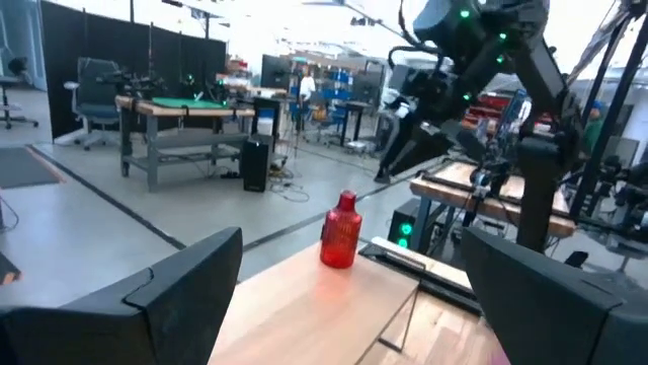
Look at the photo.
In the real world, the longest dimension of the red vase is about 13.2 cm.
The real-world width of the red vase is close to 5.9 cm.
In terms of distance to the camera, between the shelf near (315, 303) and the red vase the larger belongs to the red vase.
